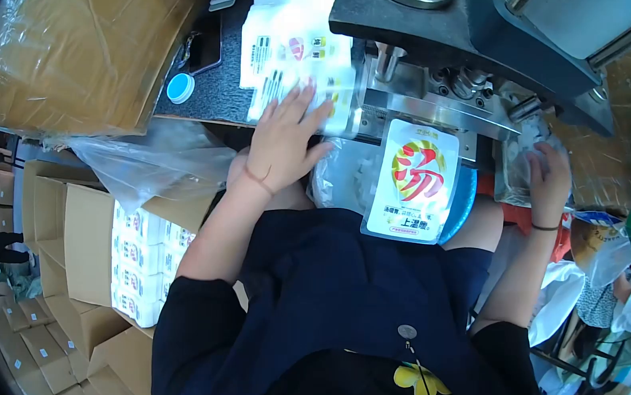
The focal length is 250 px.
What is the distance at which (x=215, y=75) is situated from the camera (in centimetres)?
40.5

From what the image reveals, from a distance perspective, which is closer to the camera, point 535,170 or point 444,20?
point 444,20

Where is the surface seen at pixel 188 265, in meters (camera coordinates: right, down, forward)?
(-0.203, 0.109, 0.346)

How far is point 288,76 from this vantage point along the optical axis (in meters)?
0.384

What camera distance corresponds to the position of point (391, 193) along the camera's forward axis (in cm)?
32.6

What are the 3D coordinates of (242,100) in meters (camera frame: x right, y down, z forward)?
(-0.130, -0.169, 0.398)

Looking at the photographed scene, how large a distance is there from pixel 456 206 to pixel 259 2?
2.004 feet

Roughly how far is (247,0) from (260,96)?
9.89 inches

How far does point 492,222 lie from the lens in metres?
0.496

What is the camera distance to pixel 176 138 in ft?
2.198

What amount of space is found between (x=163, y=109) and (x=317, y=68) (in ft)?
1.069

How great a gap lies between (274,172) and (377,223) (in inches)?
6.16

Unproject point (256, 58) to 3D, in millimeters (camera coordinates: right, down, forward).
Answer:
(-107, -241, 377)

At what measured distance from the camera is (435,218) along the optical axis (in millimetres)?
330

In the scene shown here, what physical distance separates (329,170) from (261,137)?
23.0 cm

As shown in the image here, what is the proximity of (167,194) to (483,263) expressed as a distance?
34.99 inches

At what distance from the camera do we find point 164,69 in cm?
39.2

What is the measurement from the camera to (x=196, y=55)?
1.356 feet

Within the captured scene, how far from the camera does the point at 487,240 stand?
488mm
